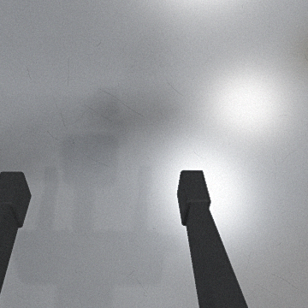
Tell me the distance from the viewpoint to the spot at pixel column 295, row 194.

237mm.

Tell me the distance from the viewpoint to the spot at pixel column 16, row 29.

195mm.

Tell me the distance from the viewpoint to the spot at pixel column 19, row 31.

196mm.

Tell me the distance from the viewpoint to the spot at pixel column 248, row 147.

225mm.

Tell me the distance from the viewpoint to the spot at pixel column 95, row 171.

229mm.

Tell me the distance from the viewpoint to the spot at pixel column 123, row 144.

223mm.

